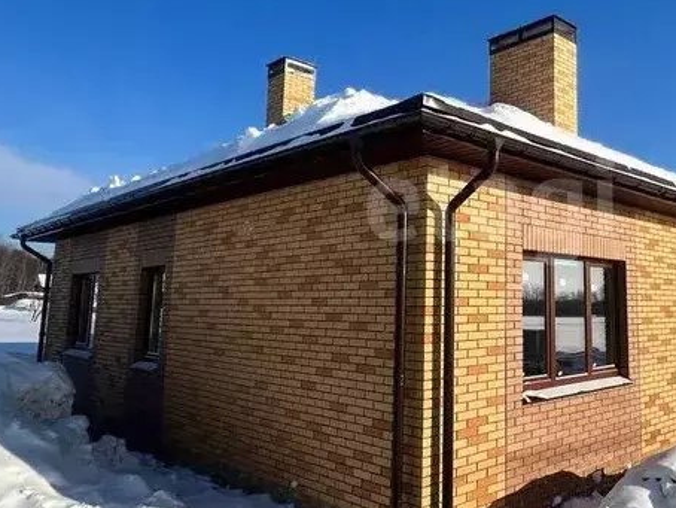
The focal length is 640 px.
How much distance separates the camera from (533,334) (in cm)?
552

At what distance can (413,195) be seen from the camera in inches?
186

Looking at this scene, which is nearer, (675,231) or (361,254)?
(361,254)

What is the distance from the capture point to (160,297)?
29.3ft

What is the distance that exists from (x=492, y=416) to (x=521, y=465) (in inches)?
23.9

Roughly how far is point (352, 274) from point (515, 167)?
1597 mm

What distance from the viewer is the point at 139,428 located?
866 cm

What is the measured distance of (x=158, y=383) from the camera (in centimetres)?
828

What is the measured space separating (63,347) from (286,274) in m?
6.98

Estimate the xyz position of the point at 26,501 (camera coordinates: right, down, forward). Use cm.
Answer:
(-216, 179, 553)

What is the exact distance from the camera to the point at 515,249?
5.16 m

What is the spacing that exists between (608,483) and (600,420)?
60cm

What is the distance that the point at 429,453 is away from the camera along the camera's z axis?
4.57 metres

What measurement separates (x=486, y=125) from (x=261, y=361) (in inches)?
127

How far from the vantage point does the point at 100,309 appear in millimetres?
10186

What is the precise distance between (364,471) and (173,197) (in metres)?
3.74

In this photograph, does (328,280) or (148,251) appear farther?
(148,251)

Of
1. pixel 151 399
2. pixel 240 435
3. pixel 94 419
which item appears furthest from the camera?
pixel 94 419

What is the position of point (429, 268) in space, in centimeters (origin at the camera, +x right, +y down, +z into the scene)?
(70, 11, 461)

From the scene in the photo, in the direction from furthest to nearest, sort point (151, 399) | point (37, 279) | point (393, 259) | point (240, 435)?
1. point (37, 279)
2. point (151, 399)
3. point (240, 435)
4. point (393, 259)

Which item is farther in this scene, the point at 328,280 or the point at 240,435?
the point at 240,435

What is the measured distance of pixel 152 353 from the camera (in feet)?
29.3

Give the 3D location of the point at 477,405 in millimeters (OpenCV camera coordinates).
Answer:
(1086, 1151, 4802)
